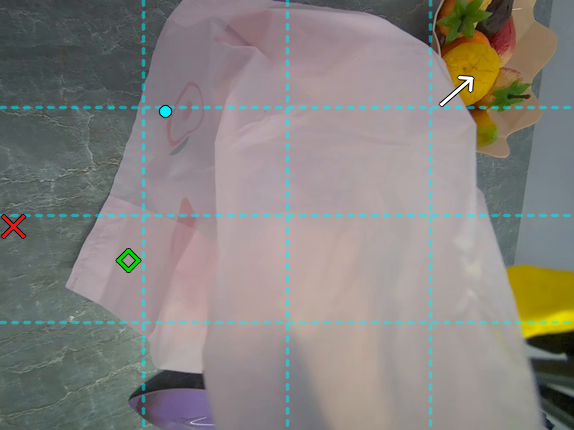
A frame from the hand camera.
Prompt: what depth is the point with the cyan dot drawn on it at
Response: Somewhere near 8.7 inches.

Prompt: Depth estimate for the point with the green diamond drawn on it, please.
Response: That's 8.9 inches.

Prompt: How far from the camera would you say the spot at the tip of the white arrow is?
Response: That's 11.8 inches.

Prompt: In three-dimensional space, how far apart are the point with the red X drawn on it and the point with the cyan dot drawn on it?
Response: My estimate is 6.1 inches.

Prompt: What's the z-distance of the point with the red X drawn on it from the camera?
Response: About 7.6 inches from the camera.

